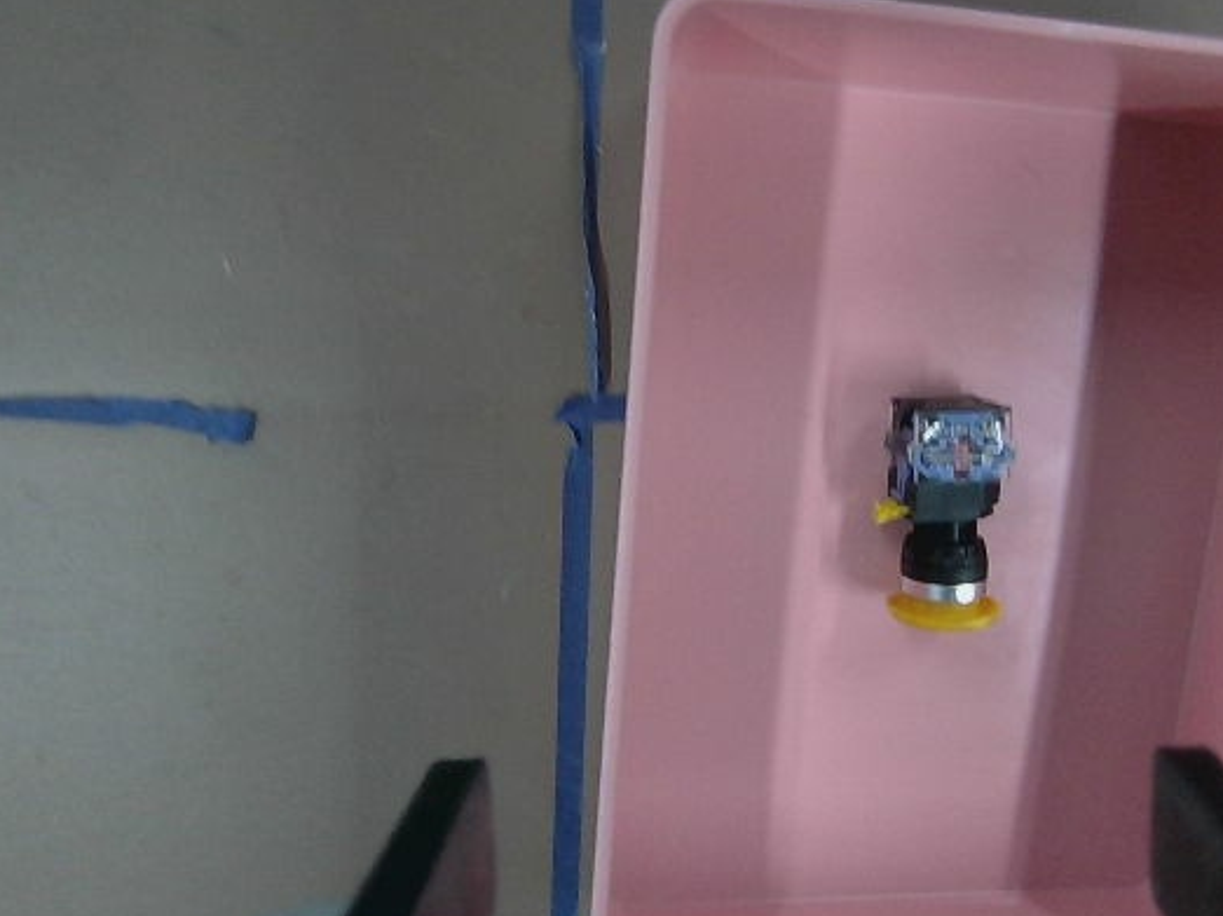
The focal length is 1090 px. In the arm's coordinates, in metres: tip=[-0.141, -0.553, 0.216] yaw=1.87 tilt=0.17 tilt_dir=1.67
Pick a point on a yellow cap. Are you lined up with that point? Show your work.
Yellow cap: pixel (919, 612)
Where the gripper would land: (670, 476)
Gap right in the picture: about 0.079 m
Gap up in the picture: about -0.045 m
Picture right, in the arm's axes = (cos(yaw), sin(yaw)) = (cos(1.87), sin(1.87)) = (-0.295, 0.956)
Picture up, in the arm's axes = (-sin(yaw), cos(yaw)) = (-0.956, -0.295)
Move = gap right * picture right + gap up * picture up = 0.079 * (-0.295, 0.956) + (-0.045) * (-0.956, -0.295) = (0.020, 0.089) m
Target = tip + move = (-0.141, -0.553) + (0.020, 0.089) = (-0.121, -0.464) m
Distance to move = sqrt(0.020^2 + 0.089^2) = 0.091 m
Lined up (within 0.02 m)? 0.091 >= 0.02, so no
